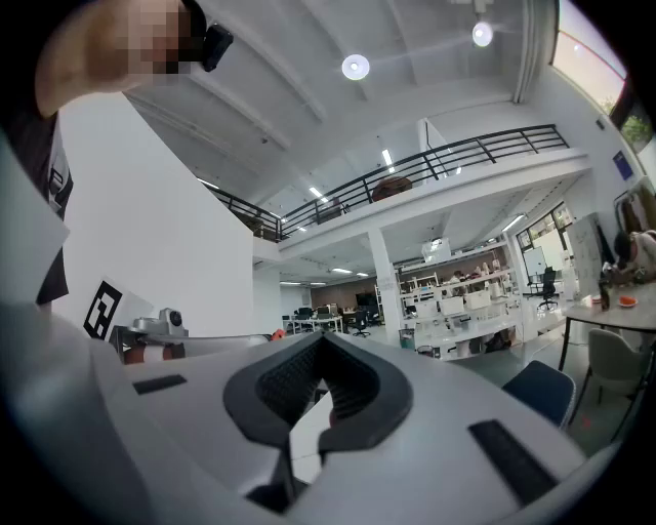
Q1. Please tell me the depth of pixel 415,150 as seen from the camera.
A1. 4.35 m

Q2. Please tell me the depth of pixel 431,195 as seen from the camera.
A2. 2.21 m

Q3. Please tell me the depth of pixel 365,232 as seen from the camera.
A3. 2.79 m

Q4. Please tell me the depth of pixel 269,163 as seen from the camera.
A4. 4.51 m

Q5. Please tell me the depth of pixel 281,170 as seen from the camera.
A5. 4.69 m

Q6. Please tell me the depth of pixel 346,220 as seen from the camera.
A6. 2.94 m

